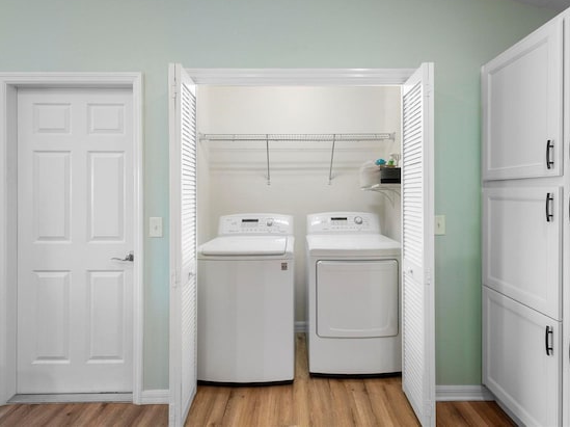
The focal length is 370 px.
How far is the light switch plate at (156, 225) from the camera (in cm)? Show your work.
Edges: (155, 216), (155, 237)
True size ≈ 12.4 cm
Size in pixels = 237 − 216 = 21 px
Distance = focal length × true size ÷ size in pixels = 370 × 12.4 ÷ 21 = 218.5 cm
